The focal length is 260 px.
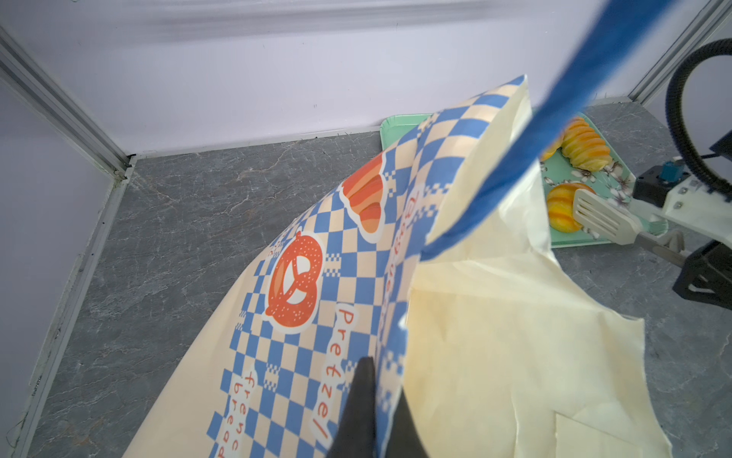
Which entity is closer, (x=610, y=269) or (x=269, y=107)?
(x=610, y=269)

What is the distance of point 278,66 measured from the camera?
0.443 meters

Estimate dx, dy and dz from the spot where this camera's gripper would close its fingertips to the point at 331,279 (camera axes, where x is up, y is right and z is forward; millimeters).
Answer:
(24, -20, 43)

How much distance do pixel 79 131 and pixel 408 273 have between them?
2.095 ft

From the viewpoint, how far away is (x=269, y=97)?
48.0 centimetres

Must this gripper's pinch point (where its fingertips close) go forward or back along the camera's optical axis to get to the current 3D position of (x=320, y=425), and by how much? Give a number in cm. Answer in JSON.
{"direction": "forward", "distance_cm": 2.0}

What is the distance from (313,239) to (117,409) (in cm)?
35.3

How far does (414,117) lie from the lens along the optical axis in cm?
53.8

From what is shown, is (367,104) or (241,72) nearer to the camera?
(241,72)

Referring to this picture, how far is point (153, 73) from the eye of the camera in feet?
1.361

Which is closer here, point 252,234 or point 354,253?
point 354,253

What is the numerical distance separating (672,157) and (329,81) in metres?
0.703

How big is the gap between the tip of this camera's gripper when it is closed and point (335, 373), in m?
0.031

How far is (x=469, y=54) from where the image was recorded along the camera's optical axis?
1.610 feet

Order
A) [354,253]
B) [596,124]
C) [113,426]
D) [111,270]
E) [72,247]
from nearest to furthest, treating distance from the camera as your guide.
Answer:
[354,253], [113,426], [111,270], [72,247], [596,124]

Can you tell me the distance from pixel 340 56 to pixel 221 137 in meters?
0.281

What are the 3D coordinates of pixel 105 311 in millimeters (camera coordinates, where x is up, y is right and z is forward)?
(-110, -364, 352)

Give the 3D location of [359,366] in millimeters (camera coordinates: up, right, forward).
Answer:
(-45, -4, 88)

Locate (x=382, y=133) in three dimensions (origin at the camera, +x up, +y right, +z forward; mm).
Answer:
(172, 24, 509)

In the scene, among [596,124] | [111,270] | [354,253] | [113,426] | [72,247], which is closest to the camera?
[354,253]

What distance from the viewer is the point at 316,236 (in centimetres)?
15.4

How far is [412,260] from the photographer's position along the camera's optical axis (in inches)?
2.87

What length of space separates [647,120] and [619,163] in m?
0.212

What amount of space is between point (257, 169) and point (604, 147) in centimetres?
64.0

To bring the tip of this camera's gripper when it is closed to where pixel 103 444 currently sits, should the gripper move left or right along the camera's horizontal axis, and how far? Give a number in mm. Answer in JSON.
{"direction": "left", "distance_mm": 293}

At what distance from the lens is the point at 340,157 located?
1.641 ft

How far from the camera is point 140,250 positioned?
1.309ft
